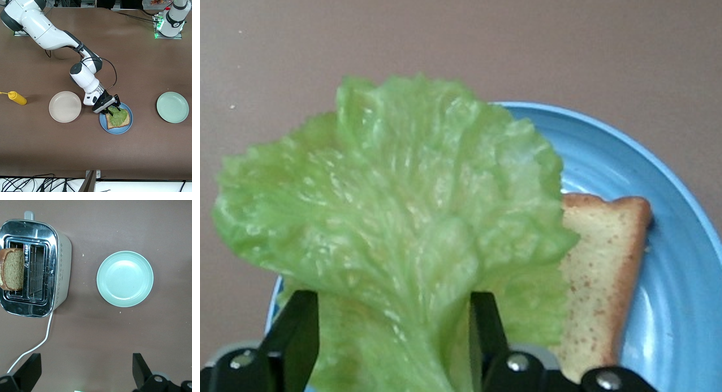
Operator: According to the camera on the gripper, do we move up or down to point at the leaf at (398, 200)?
Robot: up
Operator: The slice at (601, 264): offset from the fingertips, in the hand frame (mm)? Number only. Use signs: + is right and up and forward.
Robot: [78, 7, 30]
Operator: How far from the camera would you say the leaf at (398, 200) is (mm)? Number only.
Robot: 155
Operator: Can you tell how far the plate at (684, 289) is from the camera (mm)? Number only.
Robot: 189
